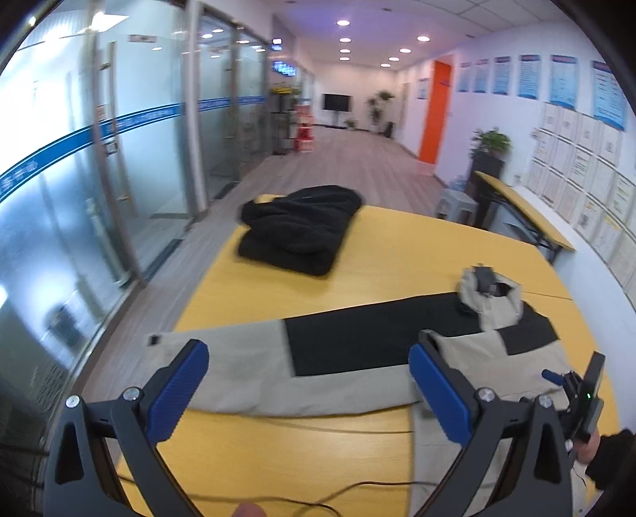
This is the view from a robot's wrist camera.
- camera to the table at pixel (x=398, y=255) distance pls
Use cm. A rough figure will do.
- about 68 cm
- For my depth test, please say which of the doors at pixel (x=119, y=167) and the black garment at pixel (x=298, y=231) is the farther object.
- the doors
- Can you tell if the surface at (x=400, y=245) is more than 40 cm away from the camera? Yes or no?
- yes
